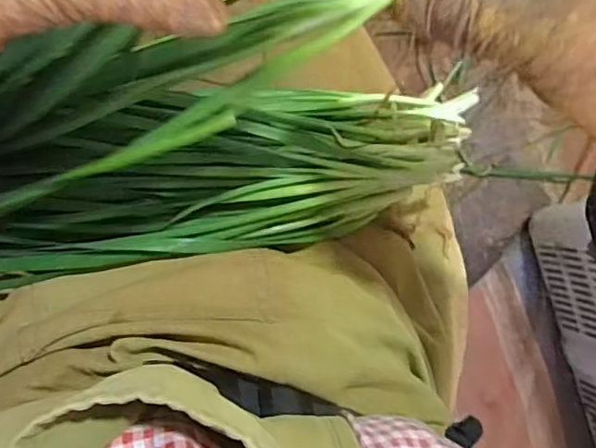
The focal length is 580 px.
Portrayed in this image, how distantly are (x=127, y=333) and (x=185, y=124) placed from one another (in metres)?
0.123

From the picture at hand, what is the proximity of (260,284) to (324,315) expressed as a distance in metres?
0.042

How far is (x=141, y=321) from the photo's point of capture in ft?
1.033

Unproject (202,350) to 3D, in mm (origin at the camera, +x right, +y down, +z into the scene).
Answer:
(-55, 68, 314)

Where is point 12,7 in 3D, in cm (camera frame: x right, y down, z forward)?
(-10.3, -7.8, 18.7)

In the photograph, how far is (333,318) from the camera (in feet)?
1.176

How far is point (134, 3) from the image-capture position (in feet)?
0.671

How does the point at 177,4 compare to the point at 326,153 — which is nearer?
the point at 177,4

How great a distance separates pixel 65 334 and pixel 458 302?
0.318 m

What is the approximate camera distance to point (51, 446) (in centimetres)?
19.6

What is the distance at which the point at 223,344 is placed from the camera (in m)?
0.313

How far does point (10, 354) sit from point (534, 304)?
747 millimetres

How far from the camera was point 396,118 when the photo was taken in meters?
0.394

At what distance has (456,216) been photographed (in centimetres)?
88.0

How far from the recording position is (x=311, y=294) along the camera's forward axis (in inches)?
14.46

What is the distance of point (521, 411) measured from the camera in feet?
2.865

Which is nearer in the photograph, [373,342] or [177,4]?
[177,4]

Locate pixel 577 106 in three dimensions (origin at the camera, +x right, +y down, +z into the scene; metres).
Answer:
(0.100, -0.045, 0.238)

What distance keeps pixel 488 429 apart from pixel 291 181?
2.059 ft

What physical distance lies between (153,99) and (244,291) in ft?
0.418
